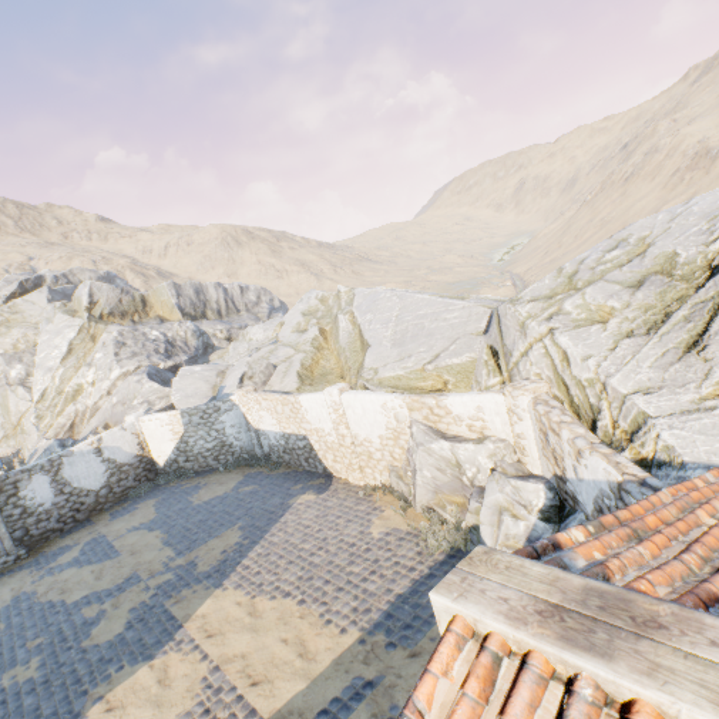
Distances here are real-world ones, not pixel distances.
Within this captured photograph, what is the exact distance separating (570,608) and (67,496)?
2077 cm

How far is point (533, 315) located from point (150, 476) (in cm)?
1798

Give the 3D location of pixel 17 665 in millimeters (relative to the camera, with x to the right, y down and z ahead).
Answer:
(-7792, 6989, 9956)

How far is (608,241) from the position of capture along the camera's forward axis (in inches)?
497

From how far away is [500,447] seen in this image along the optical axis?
32.5 ft

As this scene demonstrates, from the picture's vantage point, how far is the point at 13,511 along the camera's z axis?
16.3 m

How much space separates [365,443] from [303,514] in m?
2.81

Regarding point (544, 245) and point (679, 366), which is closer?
point (679, 366)

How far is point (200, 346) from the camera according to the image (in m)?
36.7

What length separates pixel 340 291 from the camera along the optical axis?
1084 inches

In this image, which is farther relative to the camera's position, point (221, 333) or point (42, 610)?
point (221, 333)

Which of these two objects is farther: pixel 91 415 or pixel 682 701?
pixel 91 415

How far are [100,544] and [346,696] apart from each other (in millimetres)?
12200

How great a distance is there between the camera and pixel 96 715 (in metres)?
7.94

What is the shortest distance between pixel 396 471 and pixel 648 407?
7.04m

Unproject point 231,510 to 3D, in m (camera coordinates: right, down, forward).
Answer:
(-4.38, 5.16, 15.25)

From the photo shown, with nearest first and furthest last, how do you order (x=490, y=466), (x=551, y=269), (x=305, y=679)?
(x=305, y=679), (x=490, y=466), (x=551, y=269)

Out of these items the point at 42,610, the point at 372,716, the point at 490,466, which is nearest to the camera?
the point at 372,716

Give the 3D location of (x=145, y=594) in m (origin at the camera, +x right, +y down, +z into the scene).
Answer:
(-5.54, 6.11, 11.48)

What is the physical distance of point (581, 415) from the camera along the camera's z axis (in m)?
8.85

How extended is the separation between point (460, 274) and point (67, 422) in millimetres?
65540

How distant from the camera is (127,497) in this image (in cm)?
1959

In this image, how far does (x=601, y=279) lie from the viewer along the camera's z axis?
11000mm
